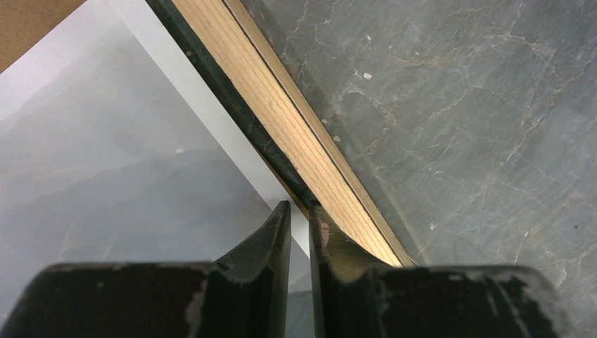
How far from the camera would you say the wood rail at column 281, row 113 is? Roughly 5.3 inches
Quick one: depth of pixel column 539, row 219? Roughly 6.6 inches
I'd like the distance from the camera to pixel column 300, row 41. Roughly 5.1 inches
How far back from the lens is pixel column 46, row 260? Roughly 6.2 inches
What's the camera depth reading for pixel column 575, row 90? Roughly 5.6 inches
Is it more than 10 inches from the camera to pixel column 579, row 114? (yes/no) No
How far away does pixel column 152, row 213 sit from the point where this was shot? Roughly 6.0 inches
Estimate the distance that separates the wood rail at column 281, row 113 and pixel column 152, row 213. Roughly 3.3 inches
